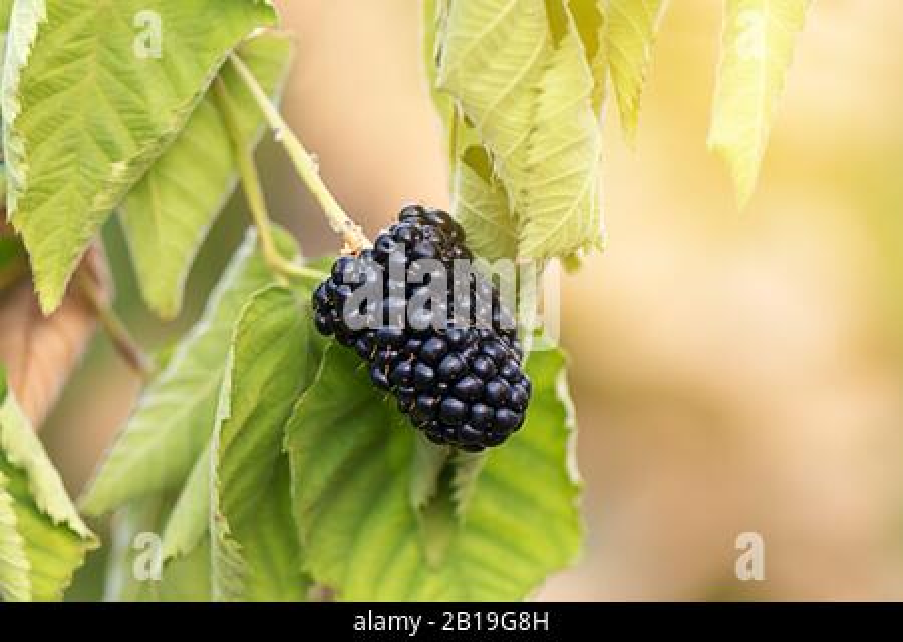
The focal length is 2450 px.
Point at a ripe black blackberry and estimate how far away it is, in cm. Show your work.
Position in the image: (430, 332)
Endpoints: (374, 243), (504, 440)
Size in the image = √((504 − 374)² + (440 − 243)²) = 236 px
Actual size ≈ 2.6 cm
Depth = focal length × actual size ÷ size in the image = 2450 × 2.6 ÷ 236 = 27.0 cm
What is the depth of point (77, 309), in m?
0.33
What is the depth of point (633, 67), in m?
0.26
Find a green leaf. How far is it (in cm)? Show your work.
Position in the image: (259, 452)
Endpoints: (247, 596), (271, 287)
Size in the image = √((271 − 247)² + (596 − 287)²) = 310 px
Actual size ≈ 3.6 cm
Depth = focal length × actual size ÷ size in the image = 2450 × 3.6 ÷ 310 = 28.5 cm
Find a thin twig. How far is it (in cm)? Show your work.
Position in the image: (257, 193)
Endpoints: (215, 81), (289, 275)
Size in the image = √((289 − 215)² + (275 − 81)²) = 208 px
Actual size ≈ 2.6 cm
Depth = focal length × actual size ÷ size in the image = 2450 × 2.6 ÷ 208 = 30.6 cm
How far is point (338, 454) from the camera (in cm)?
29.3
